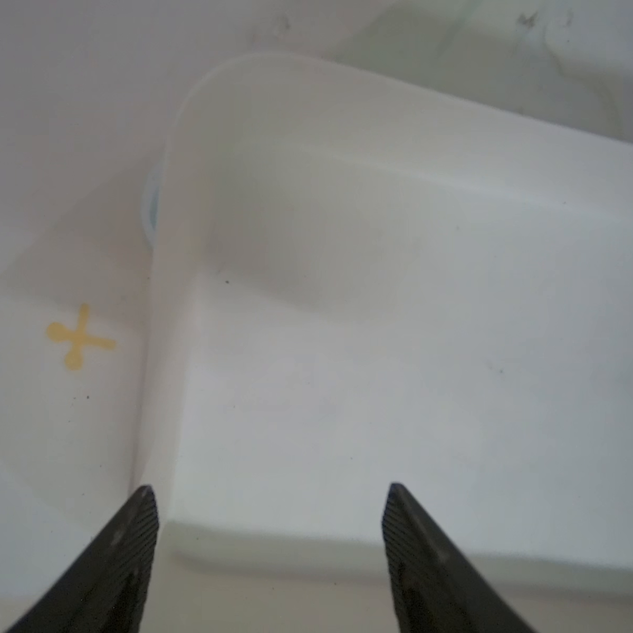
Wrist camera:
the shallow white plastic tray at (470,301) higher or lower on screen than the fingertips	higher
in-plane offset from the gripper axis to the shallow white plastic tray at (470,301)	right by 0.07 metres / up by 0.03 metres
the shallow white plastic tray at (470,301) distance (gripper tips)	0.10 metres
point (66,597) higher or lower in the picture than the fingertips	lower
